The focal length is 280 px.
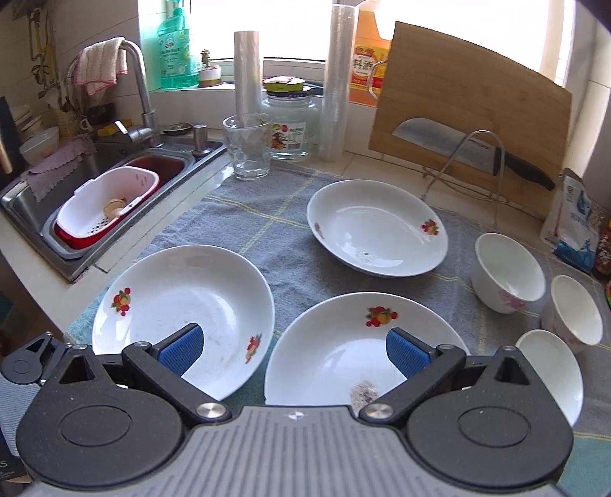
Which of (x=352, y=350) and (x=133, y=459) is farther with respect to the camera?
(x=352, y=350)

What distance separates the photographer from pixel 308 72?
565 millimetres

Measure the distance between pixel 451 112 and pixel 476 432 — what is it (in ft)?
1.55

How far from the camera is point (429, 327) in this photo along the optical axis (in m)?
0.24

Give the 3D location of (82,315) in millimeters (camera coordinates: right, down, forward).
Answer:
(-248, 62, 259)

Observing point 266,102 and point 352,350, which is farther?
point 266,102

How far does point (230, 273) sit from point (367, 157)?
398mm

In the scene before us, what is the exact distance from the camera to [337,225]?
1.203 feet

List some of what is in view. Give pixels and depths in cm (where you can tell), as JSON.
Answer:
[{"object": "jar", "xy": [292, 126], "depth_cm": 45.2}, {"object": "glass", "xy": [248, 149]}, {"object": "cutting board", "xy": [470, 126], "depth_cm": 35.7}, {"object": "pink-white strainer basket", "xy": [107, 207], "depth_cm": 48.7}, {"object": "sink", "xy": [115, 184], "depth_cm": 51.1}]

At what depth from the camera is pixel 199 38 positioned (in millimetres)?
541

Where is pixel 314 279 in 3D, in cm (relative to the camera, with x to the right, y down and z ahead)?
(2.0, 1.9, 30.7)

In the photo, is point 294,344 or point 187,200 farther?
point 187,200

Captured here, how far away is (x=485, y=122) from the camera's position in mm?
344

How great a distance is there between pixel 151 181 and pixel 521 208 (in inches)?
29.50

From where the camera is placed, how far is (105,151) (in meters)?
0.70

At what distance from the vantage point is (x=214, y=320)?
0.866 feet

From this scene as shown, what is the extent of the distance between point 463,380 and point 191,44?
0.82 metres

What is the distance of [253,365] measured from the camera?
0.21m
